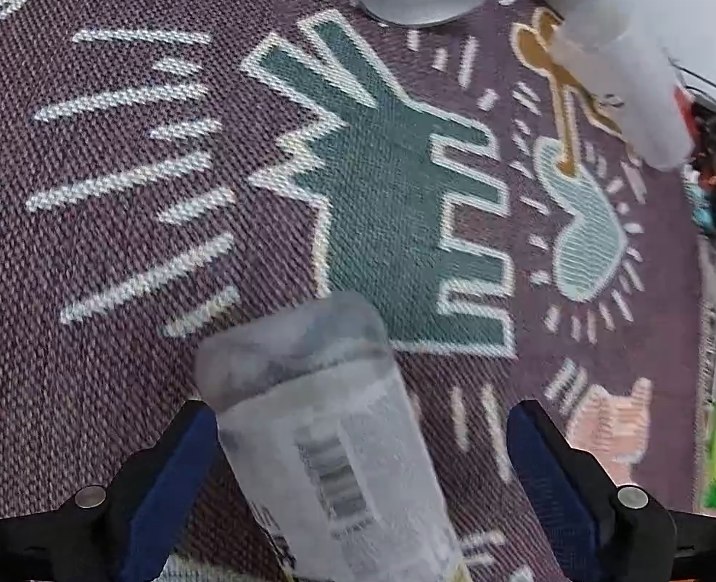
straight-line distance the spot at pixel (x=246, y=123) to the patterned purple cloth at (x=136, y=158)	4.9 cm
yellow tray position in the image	No yellow tray in view
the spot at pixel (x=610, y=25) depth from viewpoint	24.6 cm
